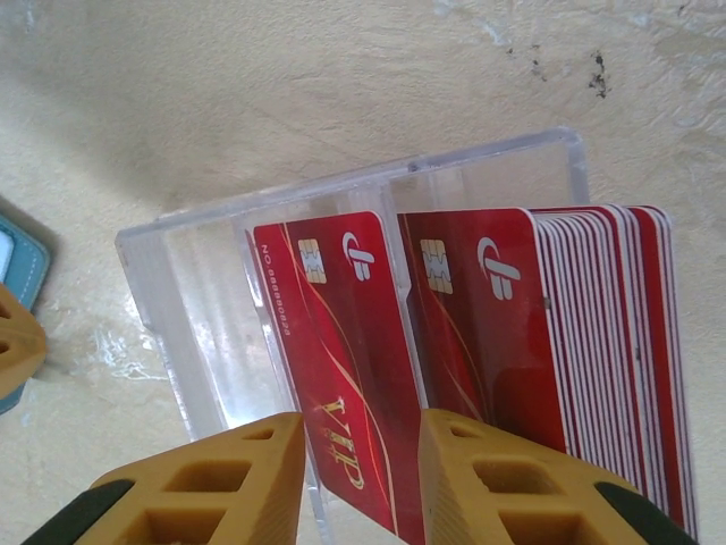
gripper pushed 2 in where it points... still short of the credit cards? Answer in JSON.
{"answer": false}
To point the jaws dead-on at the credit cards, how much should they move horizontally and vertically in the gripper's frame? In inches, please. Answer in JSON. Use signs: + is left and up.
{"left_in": 0.3, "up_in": 0.0}
